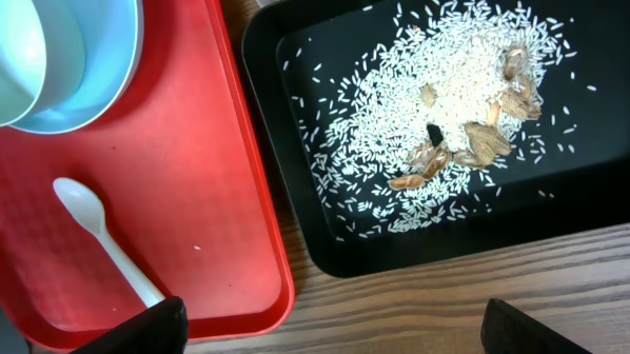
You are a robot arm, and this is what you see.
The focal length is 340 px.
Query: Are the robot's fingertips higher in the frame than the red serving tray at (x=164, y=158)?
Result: No
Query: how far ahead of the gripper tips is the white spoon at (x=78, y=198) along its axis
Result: 18.7 cm
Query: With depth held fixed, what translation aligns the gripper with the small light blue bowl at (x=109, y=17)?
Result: Left: 16.5 cm, up: 8.3 cm
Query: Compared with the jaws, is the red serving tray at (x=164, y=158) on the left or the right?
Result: Left
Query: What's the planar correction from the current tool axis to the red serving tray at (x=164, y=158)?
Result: Left: 14.0 cm, down: 2.2 cm
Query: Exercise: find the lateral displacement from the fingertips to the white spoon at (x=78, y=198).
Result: Left: 22.0 cm
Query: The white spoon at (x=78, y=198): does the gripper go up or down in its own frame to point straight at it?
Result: Down
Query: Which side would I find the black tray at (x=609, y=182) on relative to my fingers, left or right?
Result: Right
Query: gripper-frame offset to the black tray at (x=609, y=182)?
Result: Right: 19.5 cm, down: 2.5 cm, forward: 15.1 cm
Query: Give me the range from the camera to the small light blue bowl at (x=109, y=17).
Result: 24.6 cm
